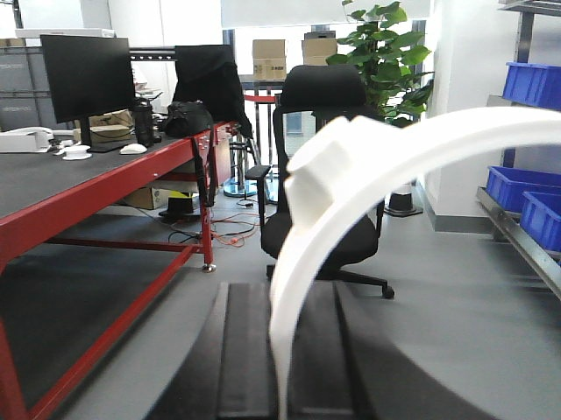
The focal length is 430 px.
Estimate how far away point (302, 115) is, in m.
2.078
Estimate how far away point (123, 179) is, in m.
1.546
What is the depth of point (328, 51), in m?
3.038
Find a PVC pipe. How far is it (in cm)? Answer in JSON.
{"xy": [303, 262], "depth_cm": 7.9}
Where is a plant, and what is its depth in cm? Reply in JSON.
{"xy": [387, 43], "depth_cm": 295.0}
